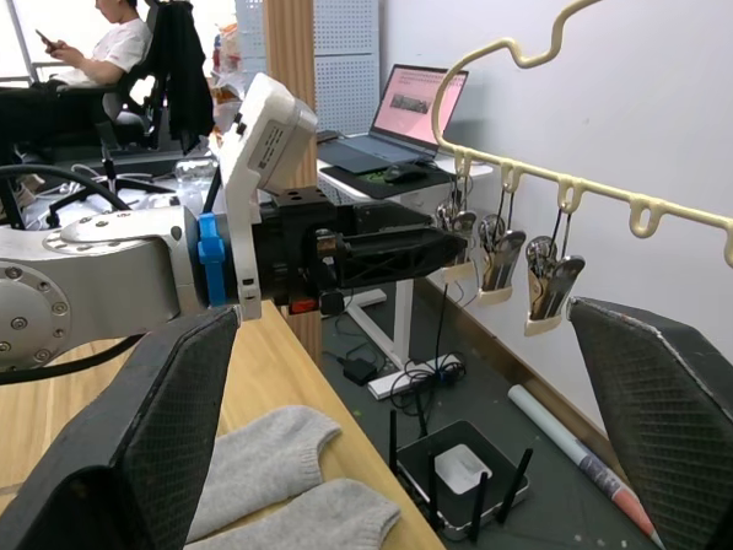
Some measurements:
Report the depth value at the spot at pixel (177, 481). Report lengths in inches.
3 in
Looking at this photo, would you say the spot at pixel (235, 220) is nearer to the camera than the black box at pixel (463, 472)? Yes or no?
yes
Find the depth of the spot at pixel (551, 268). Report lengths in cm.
20 cm
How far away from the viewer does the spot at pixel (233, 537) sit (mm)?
308 mm
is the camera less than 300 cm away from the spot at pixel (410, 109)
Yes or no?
yes
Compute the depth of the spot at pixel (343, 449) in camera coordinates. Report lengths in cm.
37 cm
